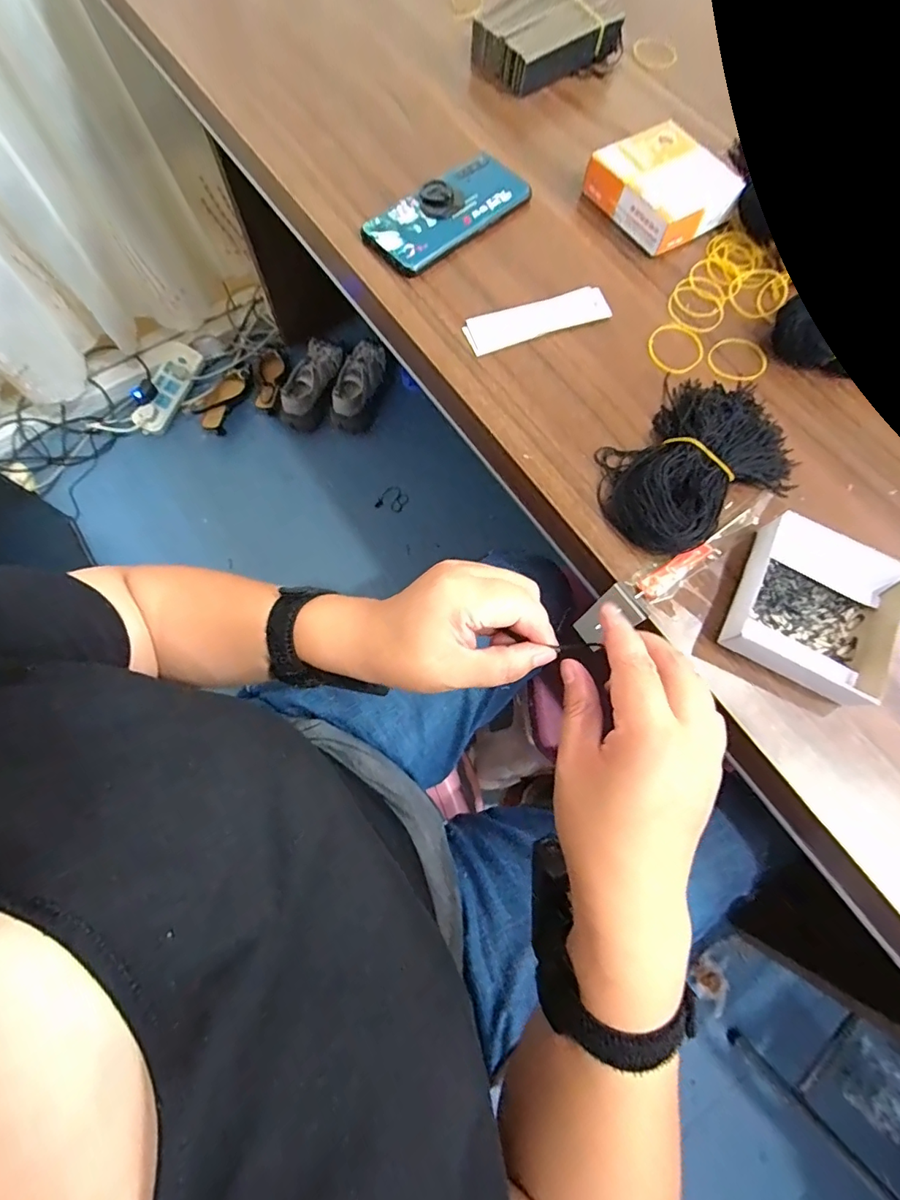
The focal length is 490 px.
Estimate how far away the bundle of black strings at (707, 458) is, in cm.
37.5
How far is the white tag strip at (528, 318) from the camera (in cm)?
42.6
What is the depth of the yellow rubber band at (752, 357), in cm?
42.6
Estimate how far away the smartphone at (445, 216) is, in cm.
45.7
